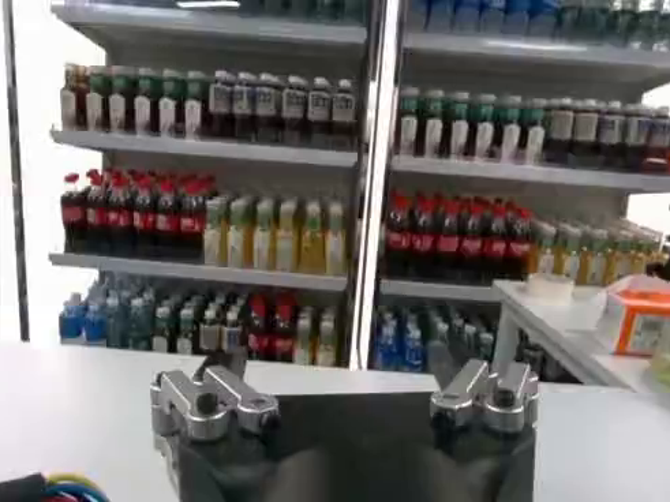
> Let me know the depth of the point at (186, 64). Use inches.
61.1 in
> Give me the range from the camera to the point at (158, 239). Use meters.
1.340 m
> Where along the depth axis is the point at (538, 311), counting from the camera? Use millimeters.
930 mm
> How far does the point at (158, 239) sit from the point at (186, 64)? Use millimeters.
641 mm
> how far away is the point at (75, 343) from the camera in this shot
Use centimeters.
136.1 cm
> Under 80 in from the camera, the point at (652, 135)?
yes
